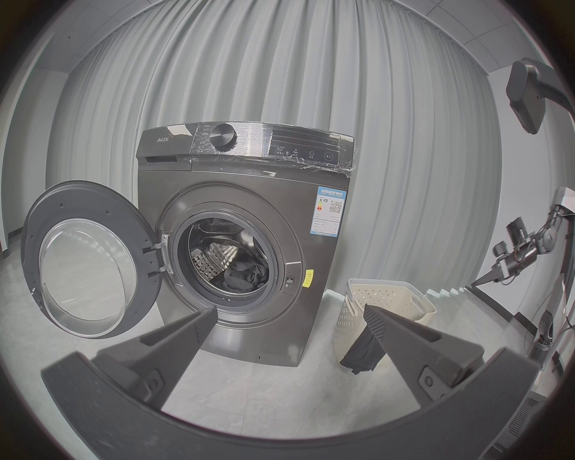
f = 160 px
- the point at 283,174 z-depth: 32.5 centimeters
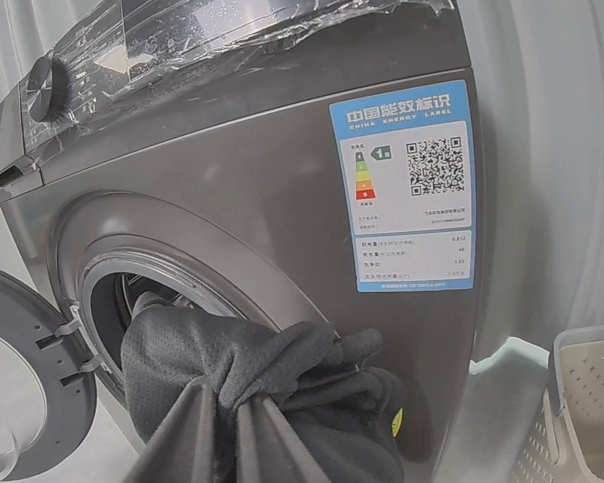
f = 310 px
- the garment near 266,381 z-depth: 8.1 centimeters
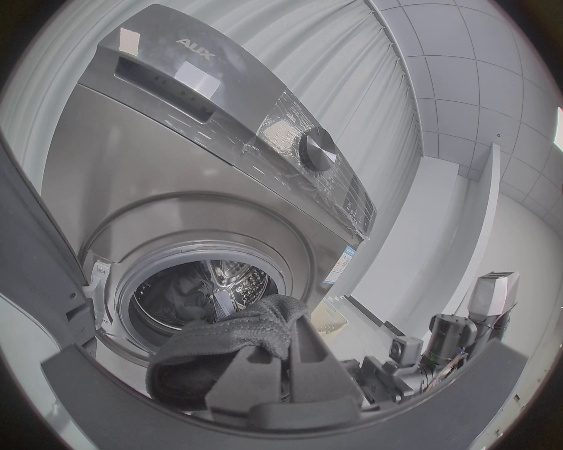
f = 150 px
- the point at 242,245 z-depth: 21.4 centimeters
